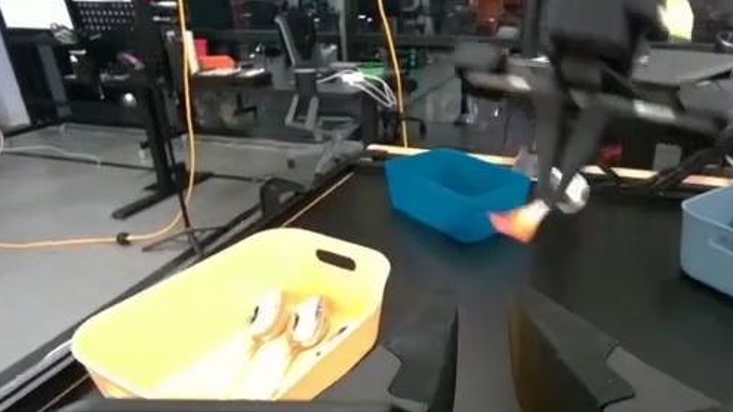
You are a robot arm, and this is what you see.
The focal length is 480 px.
**I need to know whether the spoon at x=538, y=212 is less than 0.1 m from the hand's fingertips.
a. Yes
b. No**
b. No

